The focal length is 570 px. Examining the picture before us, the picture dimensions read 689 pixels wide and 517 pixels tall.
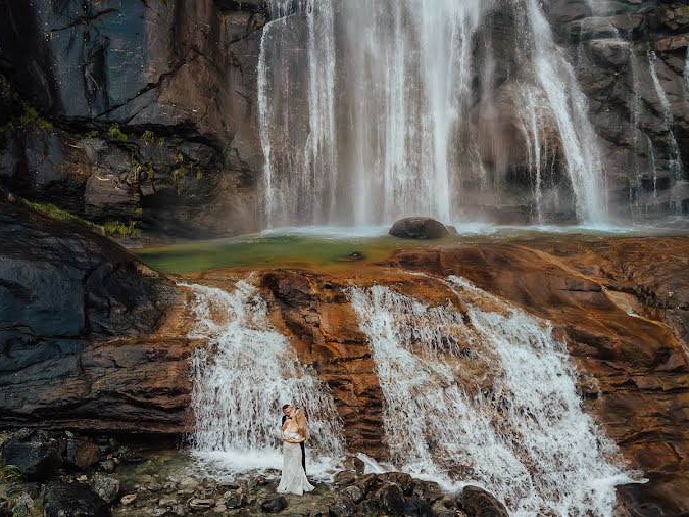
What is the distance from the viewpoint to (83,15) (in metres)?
16.7

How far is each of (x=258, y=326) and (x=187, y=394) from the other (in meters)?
1.78

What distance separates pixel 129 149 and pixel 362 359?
35.5 feet

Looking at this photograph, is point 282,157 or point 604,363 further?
point 282,157

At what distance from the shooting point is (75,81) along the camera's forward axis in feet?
53.5

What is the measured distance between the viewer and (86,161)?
52.9ft

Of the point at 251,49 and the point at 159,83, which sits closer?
the point at 159,83

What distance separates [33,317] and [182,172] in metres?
8.96

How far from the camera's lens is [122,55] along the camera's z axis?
16.8 meters

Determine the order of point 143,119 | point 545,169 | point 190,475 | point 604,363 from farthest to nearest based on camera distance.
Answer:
point 545,169
point 143,119
point 604,363
point 190,475

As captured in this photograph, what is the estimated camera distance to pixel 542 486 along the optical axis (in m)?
8.24

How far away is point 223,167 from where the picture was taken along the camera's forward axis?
1824 cm

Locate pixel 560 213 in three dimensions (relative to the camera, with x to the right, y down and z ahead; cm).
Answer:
(770, -162, 1987)

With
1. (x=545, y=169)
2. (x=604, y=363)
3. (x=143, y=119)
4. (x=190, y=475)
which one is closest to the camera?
(x=190, y=475)

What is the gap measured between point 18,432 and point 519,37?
21.1m

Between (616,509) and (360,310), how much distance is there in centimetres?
500

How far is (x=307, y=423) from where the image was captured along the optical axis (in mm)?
8683

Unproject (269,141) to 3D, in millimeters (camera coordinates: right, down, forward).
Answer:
(-2534, -3993, 19452)

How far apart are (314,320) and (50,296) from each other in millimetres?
4257

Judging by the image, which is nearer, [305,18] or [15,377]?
[15,377]

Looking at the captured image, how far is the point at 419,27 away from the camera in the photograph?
21923mm

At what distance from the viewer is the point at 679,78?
2030cm

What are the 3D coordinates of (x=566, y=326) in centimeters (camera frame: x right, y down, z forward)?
(399, 122, 1006)
